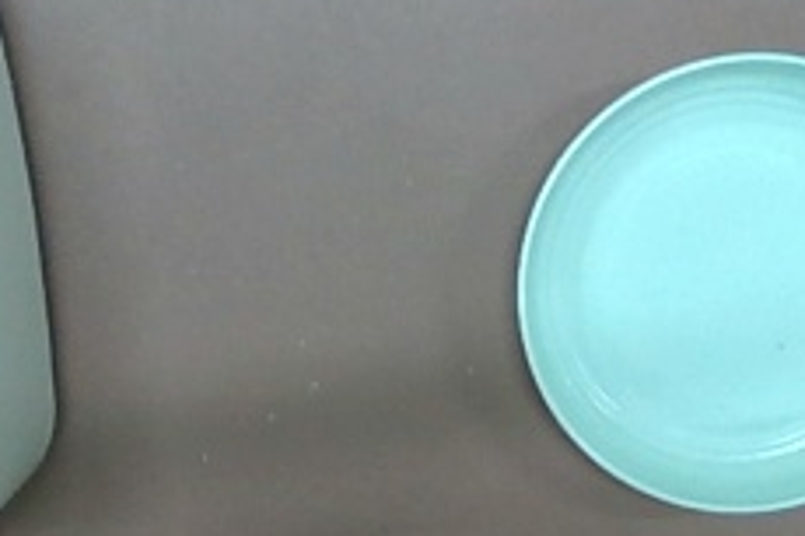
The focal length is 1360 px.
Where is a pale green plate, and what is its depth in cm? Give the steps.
Position in the image: (750, 253)
Edge pixels: (749, 57), (749, 509)
Size in pixels = 509 - 57 = 452 px
True size ≈ 19.8 cm
Distance = focal length * true size / size in pixels = 1360 * 19.8 / 452 = 59.6 cm
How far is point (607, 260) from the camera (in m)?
0.59
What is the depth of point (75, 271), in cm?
59.7
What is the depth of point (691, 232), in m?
0.59
